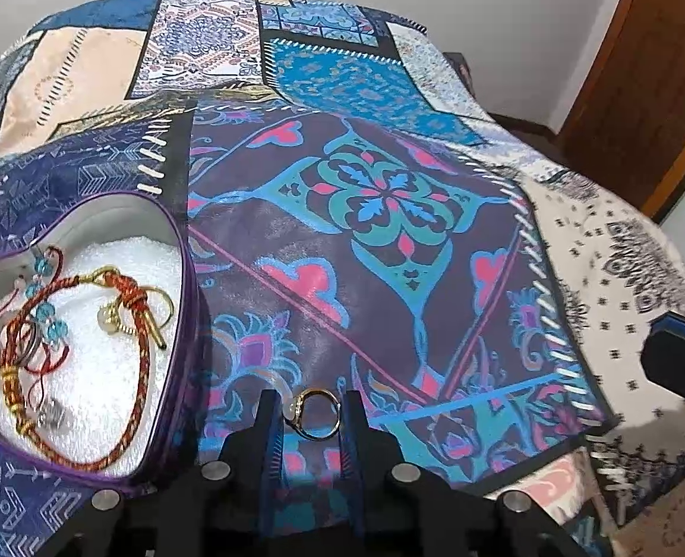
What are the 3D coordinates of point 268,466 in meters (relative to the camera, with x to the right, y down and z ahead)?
(-0.018, 0.048, 0.083)

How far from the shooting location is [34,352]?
0.266 ft

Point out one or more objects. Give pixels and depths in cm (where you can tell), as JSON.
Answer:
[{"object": "gold ring", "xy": [316, 413]}, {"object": "patterned bedspread", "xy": [372, 285], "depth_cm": 14.8}, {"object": "heart-shaped tin", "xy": [176, 404], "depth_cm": 9.1}]

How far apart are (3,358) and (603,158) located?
7.037 feet

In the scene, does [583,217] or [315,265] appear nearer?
[315,265]

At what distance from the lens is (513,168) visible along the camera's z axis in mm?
268

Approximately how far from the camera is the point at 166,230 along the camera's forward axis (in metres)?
0.115

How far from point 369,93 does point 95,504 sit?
49.1 cm

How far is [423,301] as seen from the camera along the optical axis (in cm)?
15.3

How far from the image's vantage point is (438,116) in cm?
44.3

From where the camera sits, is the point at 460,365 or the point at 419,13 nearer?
the point at 460,365

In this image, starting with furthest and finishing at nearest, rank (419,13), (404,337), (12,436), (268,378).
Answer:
1. (419,13)
2. (404,337)
3. (268,378)
4. (12,436)

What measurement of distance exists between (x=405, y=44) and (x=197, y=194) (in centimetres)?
57.7

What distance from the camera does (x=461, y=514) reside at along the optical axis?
0.062 m

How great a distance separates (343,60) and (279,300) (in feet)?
1.560

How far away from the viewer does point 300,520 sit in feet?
0.313

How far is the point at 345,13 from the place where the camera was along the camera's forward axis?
53.7cm

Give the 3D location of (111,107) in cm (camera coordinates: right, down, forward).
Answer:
(-24.3, -19.3, 30.7)
